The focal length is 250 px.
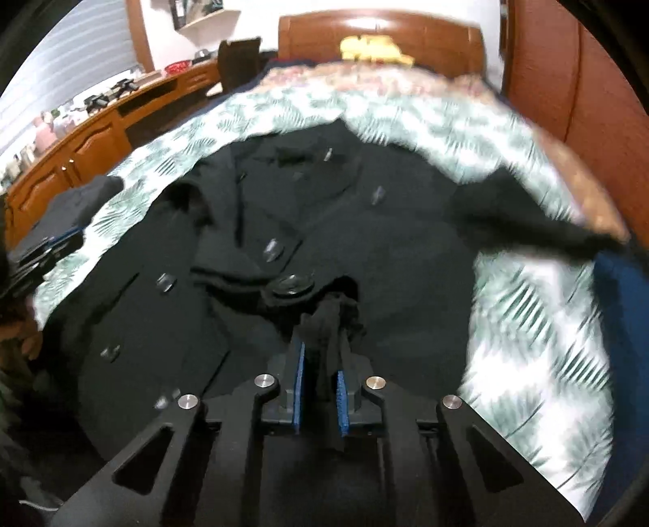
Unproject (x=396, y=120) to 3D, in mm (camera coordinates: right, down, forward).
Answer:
(194, -362, 506)

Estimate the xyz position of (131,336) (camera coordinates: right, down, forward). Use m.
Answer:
(-0.183, 0.066, 0.191)

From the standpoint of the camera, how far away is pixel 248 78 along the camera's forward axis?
3.779 feet

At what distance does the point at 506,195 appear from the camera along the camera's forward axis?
0.728 feet

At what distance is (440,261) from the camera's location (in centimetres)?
22.5

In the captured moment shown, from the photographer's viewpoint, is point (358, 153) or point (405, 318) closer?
point (405, 318)

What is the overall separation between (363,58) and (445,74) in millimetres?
534

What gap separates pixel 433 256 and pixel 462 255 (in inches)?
1.37

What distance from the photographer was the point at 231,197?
0.989 feet

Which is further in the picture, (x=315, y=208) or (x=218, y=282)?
(x=315, y=208)

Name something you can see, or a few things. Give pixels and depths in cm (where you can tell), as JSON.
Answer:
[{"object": "yellow plush toy", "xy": [375, 47]}, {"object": "coat", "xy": [324, 202], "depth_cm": 31.6}, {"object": "cuff", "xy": [336, 312]}]

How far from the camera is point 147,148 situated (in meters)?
0.610

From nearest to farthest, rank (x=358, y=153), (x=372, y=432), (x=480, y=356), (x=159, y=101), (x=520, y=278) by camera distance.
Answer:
(x=372, y=432) < (x=480, y=356) < (x=520, y=278) < (x=358, y=153) < (x=159, y=101)

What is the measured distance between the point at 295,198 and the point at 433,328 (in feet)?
0.773

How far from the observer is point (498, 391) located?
139 millimetres

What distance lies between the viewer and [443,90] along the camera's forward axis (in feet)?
2.728

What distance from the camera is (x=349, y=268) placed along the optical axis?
0.233 meters

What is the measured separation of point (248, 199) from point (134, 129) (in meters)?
1.299
